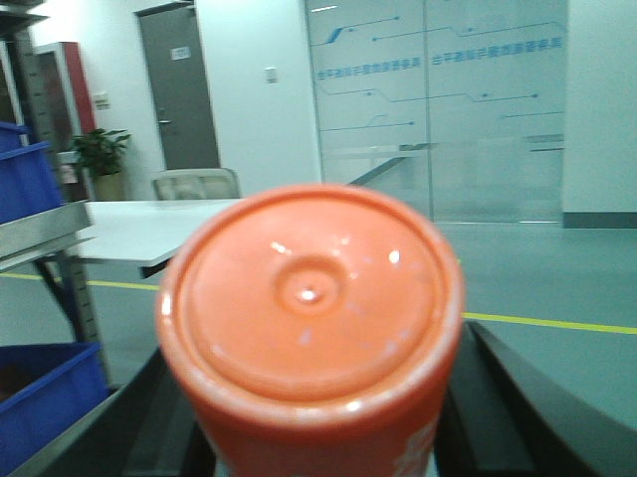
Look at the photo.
Report the depth value at the white table at x=150, y=232.
a: 164.3 cm
b: 353.0 cm
a

If I'm looking through this camera, how far away is point x=424, y=417?
a: 14.4 cm
b: 7.6 cm
b

What's the depth of the orange capacitor at x=311, y=318 in this frame?
a: 2.5 cm
b: 1.5 cm
c: 7.7 cm
d: 4.4 cm
c

Using depth, how far is the white table at x=150, y=232 from the orange capacitor at x=311, y=318?
a: 101.3 cm
b: 166.1 cm
c: 37.7 cm
d: 61.8 cm
b

